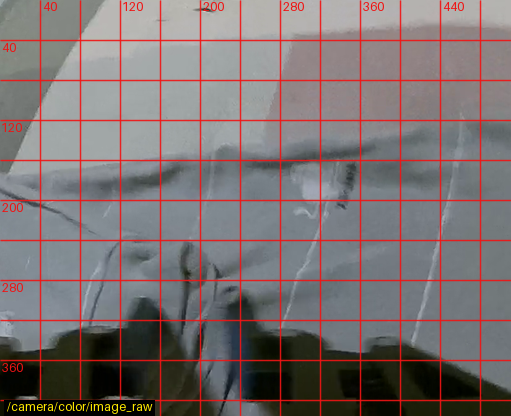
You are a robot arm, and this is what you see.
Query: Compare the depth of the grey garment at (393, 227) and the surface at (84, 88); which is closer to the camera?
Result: grey garment at (393, 227)
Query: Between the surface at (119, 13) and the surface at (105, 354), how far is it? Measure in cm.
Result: 33.3
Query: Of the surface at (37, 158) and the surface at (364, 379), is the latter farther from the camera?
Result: Nope.
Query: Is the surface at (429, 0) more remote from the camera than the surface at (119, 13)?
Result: Nope.
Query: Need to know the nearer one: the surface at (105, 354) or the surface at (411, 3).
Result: surface at (105, 354)
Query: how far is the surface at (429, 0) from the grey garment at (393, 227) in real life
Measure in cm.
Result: 13.8
